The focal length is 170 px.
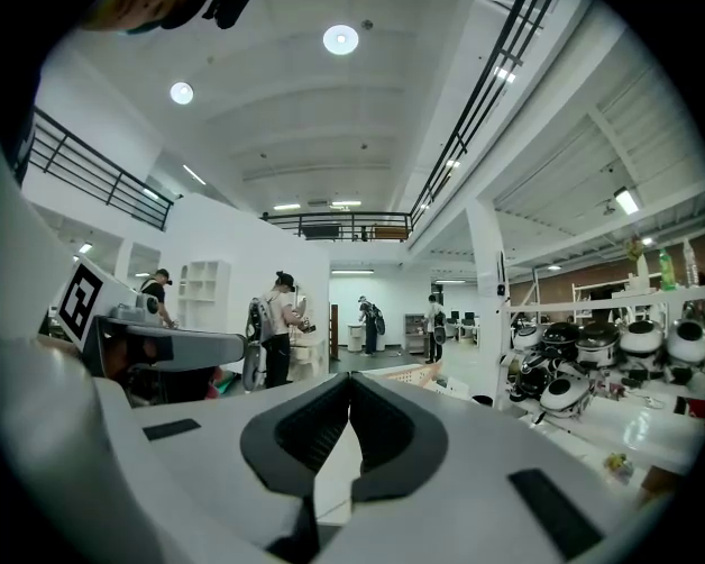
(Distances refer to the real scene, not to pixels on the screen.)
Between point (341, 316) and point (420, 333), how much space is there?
7.981 feet

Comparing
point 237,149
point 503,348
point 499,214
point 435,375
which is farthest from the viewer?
point 237,149

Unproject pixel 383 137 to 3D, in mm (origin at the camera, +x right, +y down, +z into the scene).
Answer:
(879, -4124, 3966)

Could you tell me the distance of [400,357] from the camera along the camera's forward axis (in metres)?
3.880

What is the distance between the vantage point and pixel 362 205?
692.8 centimetres

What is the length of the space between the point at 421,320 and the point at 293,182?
21.559ft

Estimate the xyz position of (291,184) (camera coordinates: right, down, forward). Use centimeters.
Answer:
(-232.5, -371.6, 576.8)

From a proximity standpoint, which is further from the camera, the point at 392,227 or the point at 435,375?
the point at 392,227

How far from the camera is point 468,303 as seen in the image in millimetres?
5107

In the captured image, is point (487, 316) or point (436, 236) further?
point (436, 236)

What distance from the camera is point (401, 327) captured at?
480.5cm

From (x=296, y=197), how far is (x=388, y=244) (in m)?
4.786

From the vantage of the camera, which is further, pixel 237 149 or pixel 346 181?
pixel 346 181

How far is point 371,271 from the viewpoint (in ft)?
15.636

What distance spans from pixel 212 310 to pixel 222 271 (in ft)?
2.083

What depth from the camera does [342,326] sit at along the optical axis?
474.6 cm

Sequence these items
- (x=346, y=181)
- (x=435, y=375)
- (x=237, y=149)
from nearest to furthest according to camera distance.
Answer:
(x=435, y=375), (x=237, y=149), (x=346, y=181)

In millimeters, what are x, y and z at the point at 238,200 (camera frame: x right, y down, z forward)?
(-4640, -3349, 5788)

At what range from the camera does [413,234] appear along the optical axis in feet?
11.299

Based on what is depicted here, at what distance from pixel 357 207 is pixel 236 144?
4936 millimetres

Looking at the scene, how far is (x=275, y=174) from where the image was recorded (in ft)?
17.033

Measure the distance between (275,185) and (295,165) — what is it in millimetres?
1354

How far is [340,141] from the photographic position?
161.90 inches
